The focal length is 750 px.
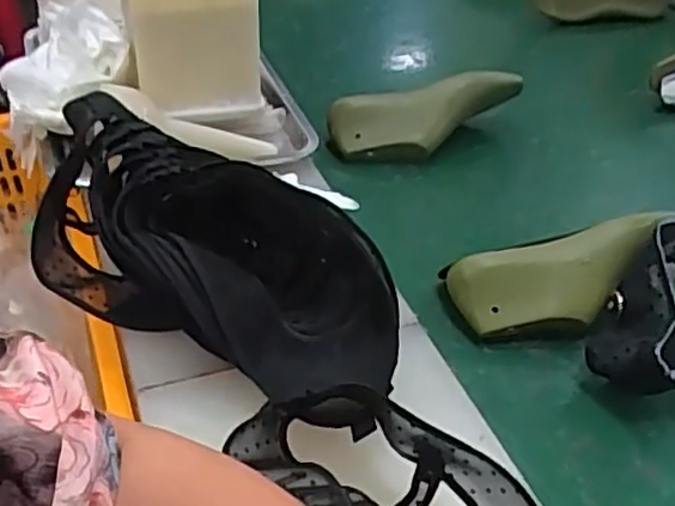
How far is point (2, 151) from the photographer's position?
1013 mm

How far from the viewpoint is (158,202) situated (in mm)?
653

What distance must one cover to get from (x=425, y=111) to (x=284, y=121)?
17.9 centimetres

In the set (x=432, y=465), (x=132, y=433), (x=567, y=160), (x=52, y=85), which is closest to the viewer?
(x=132, y=433)

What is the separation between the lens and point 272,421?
52.1cm

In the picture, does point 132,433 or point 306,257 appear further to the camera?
point 306,257

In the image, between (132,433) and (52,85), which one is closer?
(132,433)

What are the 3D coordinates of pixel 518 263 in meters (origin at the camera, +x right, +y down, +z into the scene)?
(0.176, 0.011, 0.728)

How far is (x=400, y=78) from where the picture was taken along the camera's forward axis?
1243 mm

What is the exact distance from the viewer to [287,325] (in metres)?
0.609

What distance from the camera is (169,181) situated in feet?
2.129

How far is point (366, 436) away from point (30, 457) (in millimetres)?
278

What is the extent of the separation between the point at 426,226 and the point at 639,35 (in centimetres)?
75.6

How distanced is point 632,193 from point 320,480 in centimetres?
71.4

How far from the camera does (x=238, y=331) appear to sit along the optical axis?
0.568 metres

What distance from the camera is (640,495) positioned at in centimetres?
60.2

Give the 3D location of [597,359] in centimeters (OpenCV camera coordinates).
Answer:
(23.1, 9.4, 66.3)

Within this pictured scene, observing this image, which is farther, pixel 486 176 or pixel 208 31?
pixel 486 176

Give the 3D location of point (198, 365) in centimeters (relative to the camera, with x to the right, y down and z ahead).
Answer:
(-11.2, 9.0, 59.9)

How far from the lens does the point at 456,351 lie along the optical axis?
71.8cm

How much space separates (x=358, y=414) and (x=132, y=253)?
8.62 inches

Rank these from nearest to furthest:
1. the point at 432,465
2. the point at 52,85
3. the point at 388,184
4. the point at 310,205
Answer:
the point at 432,465 → the point at 310,205 → the point at 52,85 → the point at 388,184

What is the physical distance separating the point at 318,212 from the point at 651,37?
977 millimetres
